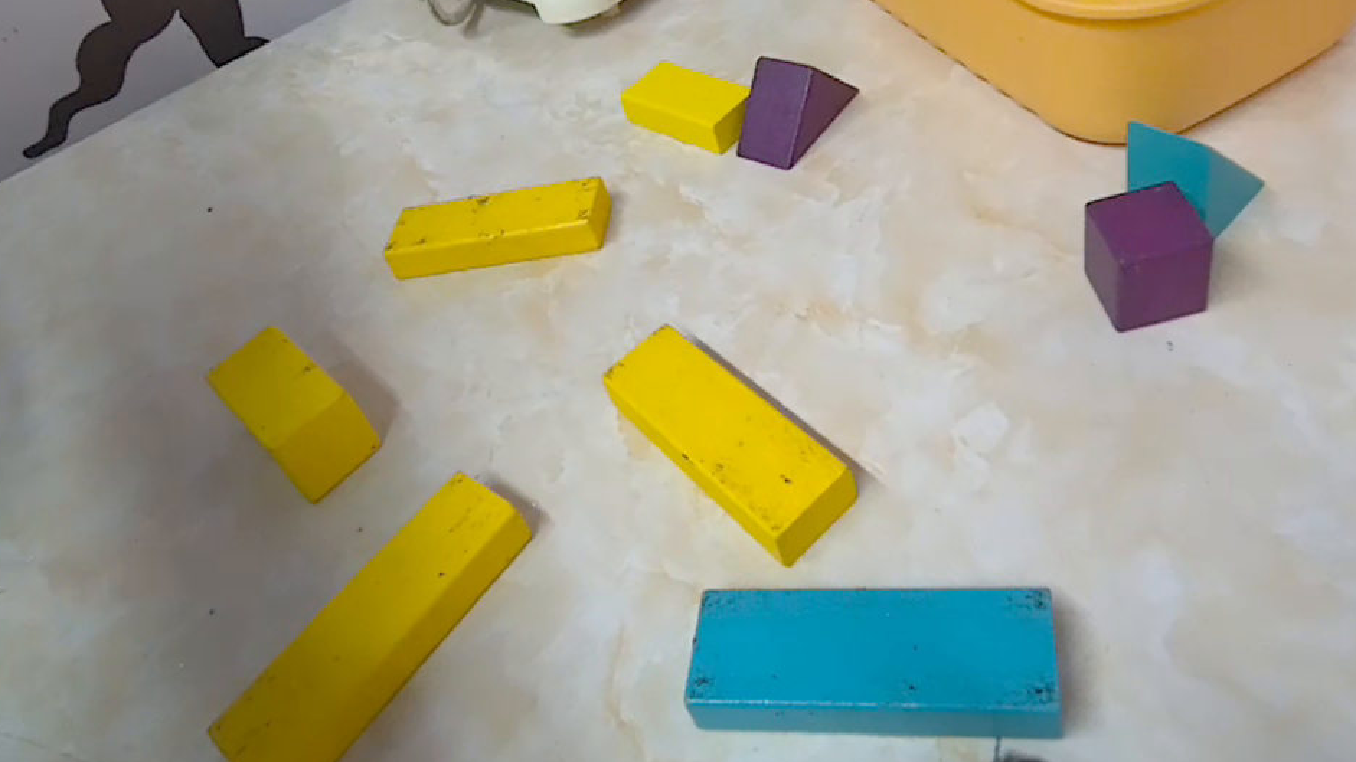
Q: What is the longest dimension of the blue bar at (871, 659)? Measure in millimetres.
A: 91 mm
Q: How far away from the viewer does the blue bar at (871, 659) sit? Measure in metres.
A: 0.238 m
